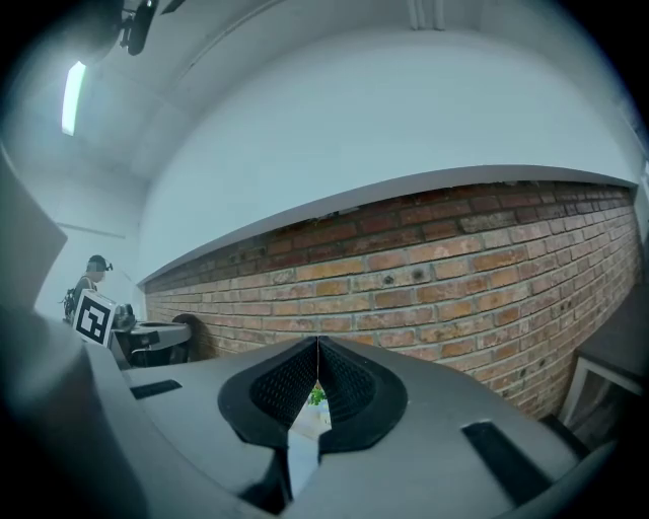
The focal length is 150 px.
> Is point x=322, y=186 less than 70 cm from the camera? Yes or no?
Yes.
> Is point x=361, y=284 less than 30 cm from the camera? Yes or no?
No.
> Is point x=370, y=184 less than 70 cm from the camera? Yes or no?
Yes.
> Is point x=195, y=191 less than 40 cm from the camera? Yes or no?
No.
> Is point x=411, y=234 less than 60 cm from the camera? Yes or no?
Yes.
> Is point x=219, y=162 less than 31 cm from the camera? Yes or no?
No.
